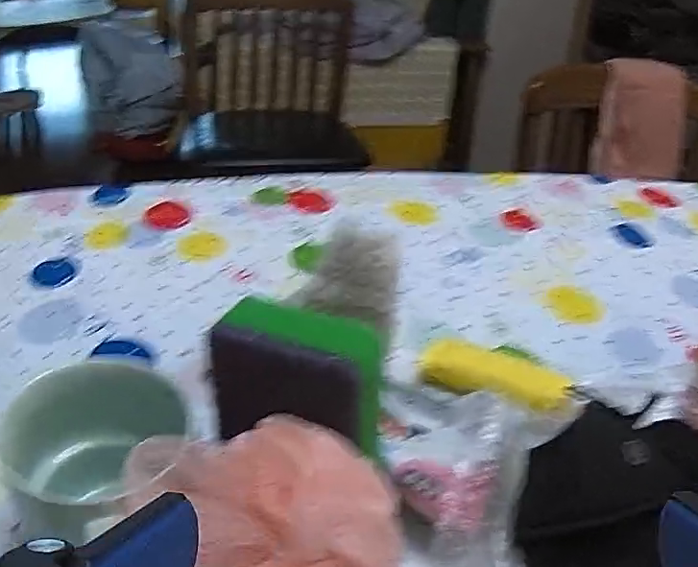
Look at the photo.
Checking: how far is the surface at (x=424, y=96) from my camera right now? Report lengths in m.
2.04 m
Compared with the surface at (x=213, y=245), is the surface at (x=589, y=165) farther from the camera?
yes
distance from the surface at (x=650, y=19) to the surface at (x=424, y=96)? Report lengths in m.
2.03 m
Could you figure out which of the surface at (x=526, y=363) and the surface at (x=587, y=250) is farther away?
the surface at (x=587, y=250)
Could you check if the surface at (x=391, y=121) is closer to the camera than 4.9 m?
yes
Depth reading at the surface at (x=650, y=19)? Report lengths in m.
3.33 m
Find the distance between the surface at (x=391, y=121) and the surface at (x=587, y=250). Report lengths in m.
1.51 m
